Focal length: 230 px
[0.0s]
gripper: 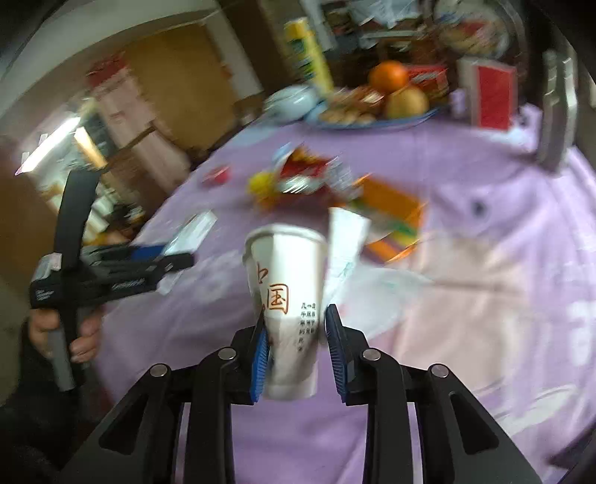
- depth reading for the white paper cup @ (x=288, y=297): 0.114 meters.
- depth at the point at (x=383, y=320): 0.171 meters.
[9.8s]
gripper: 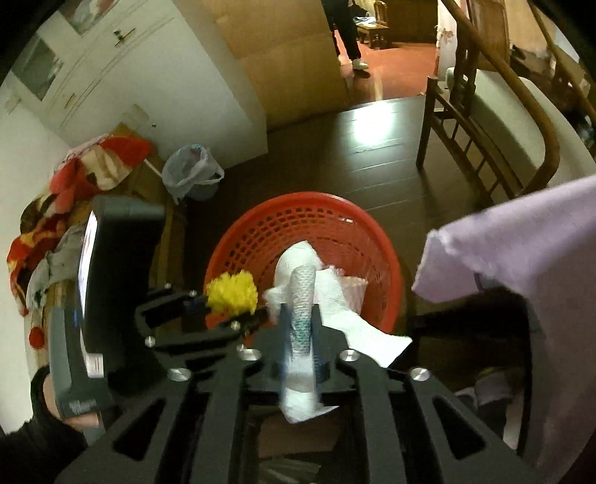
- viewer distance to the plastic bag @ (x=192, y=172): 0.869 meters.
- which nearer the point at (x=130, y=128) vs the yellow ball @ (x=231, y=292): The yellow ball @ (x=231, y=292).
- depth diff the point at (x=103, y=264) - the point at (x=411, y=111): -0.954 meters.
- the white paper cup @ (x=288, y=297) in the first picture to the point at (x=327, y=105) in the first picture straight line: 0.581 meters.
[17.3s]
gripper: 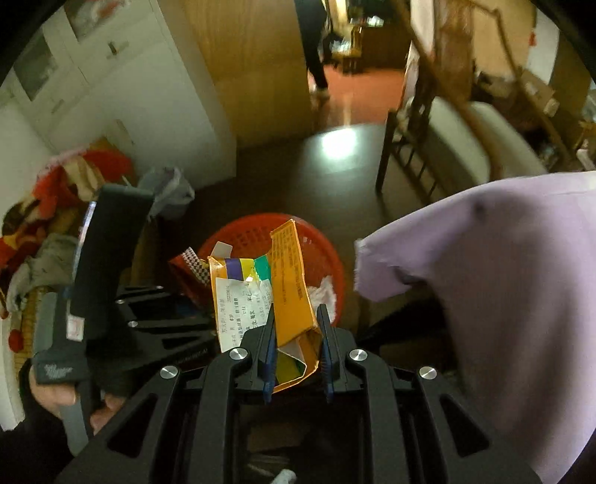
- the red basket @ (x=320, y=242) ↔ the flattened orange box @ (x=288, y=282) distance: 0.181 meters.
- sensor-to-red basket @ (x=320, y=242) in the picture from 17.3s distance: 0.290 meters.
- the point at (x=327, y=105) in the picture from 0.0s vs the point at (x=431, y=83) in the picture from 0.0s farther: The point at (x=327, y=105) in the picture from 0.0s.
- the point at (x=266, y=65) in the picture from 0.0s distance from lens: 1.728 meters.
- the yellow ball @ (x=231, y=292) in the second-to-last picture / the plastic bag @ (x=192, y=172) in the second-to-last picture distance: 0.894 meters.
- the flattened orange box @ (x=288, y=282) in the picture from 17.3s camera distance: 0.114 meters.
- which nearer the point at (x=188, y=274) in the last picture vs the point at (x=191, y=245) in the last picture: The point at (x=188, y=274) in the last picture.
